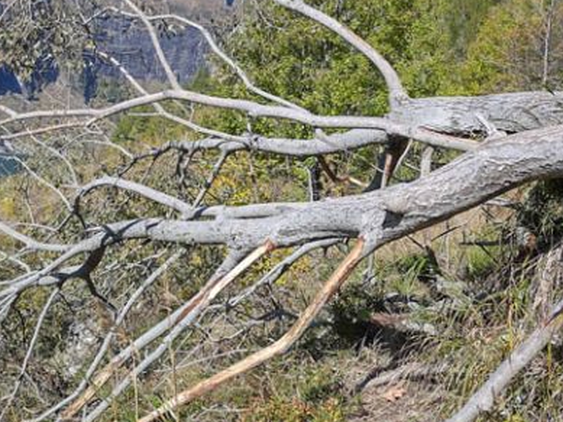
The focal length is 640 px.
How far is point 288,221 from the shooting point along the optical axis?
11.4 feet

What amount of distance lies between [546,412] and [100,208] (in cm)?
398

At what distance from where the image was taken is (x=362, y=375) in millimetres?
4386

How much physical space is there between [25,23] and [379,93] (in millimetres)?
9628

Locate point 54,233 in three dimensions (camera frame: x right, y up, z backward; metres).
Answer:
(-1.64, -0.15, -4.84)

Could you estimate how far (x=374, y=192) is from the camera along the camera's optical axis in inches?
135

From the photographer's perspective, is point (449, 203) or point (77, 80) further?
point (77, 80)

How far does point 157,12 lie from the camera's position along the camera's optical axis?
572 cm

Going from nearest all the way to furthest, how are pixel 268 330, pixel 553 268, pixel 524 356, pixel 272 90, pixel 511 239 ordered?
pixel 524 356 < pixel 553 268 < pixel 511 239 < pixel 268 330 < pixel 272 90

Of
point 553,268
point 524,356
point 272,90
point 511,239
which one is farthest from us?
point 272,90

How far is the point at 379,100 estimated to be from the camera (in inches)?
538

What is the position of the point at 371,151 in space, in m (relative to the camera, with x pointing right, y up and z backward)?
(1.00, 0.67, -6.94)

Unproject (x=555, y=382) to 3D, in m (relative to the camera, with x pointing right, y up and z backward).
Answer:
(1.24, -0.77, -2.84)

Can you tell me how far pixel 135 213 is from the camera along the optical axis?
5.69 meters

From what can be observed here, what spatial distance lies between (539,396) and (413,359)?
1248mm

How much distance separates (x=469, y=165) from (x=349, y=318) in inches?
82.6

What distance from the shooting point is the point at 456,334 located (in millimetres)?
3792

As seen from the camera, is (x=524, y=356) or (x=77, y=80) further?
(x=77, y=80)

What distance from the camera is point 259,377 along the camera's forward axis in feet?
13.0

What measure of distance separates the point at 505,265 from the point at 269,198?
305 centimetres

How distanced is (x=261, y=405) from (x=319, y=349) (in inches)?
57.8

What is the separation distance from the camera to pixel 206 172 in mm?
5726
